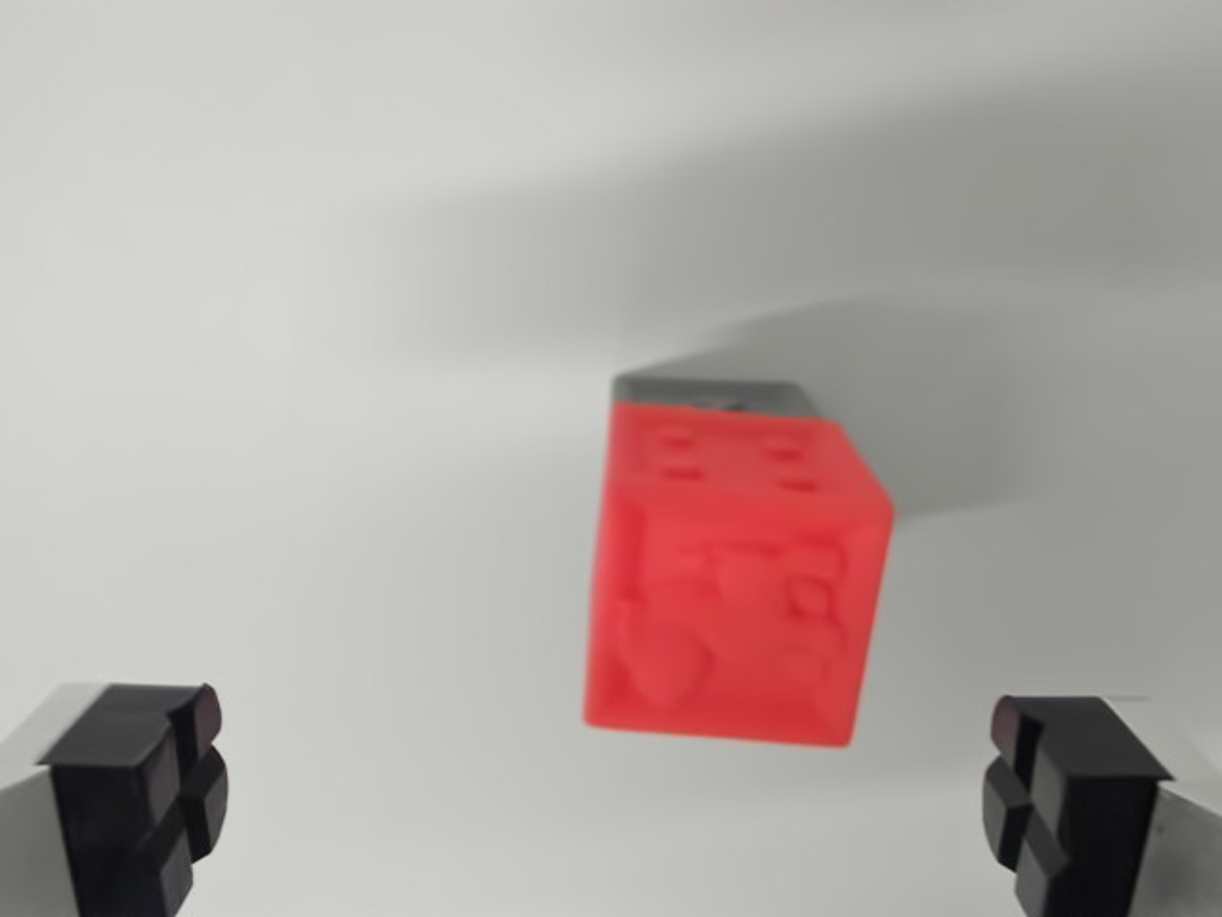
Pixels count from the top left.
The red cube is approximately 5.4 cm in width.
The camera is separated from the red cube by 18.2 cm.
